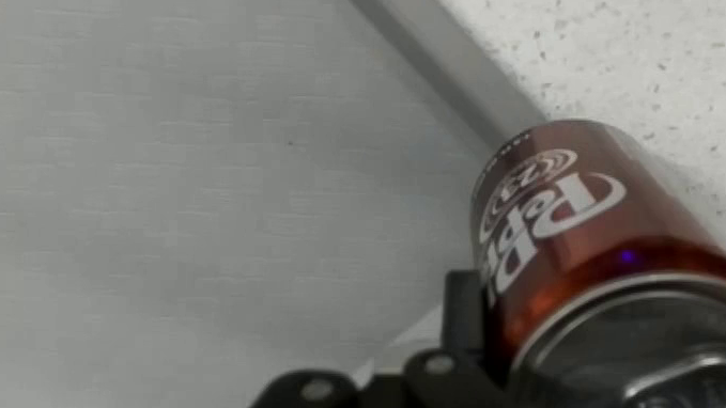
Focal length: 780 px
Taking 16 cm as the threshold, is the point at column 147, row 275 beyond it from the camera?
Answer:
yes
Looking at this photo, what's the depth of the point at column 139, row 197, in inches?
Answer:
11 in or so.
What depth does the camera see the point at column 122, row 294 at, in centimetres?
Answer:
Its depth is about 29 cm.
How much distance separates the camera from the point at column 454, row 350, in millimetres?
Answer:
It's about 126 mm away.
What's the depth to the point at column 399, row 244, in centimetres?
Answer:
Maybe 28 cm.
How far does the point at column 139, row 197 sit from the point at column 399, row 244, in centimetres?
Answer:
It's about 9 cm.
